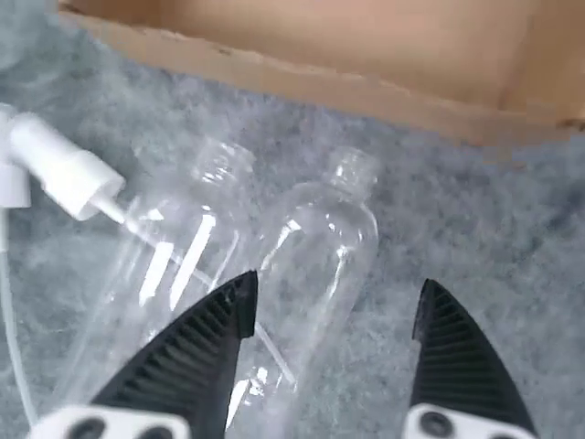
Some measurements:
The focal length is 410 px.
Prompt: Is the spot at pixel (121, 400) more in the foreground than the spot at pixel (395, 404)?
Response: Yep

Prompt: Camera-to-spot at pixel (79, 37) range, in cm?
Response: Roughly 17.1 cm

Prompt: How far does the camera sit from the spot at pixel (299, 27), in cm?
Response: Roughly 16.5 cm

Prompt: Please compute the straight-line distance between the spot at pixel (299, 27) and the spot at pixel (546, 246). Answer in cm.
Response: Roughly 12.9 cm

Prompt: Check: the spot at pixel (100, 155) nearer than 10 cm to camera?
Response: Nope

